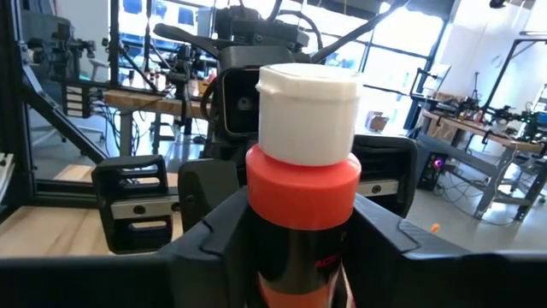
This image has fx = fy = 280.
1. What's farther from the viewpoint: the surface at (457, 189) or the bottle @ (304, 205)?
the surface at (457, 189)
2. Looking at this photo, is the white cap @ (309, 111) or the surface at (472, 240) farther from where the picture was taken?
the surface at (472, 240)
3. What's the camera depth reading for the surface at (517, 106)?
325 cm
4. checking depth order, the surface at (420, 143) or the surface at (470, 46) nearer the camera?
the surface at (420, 143)
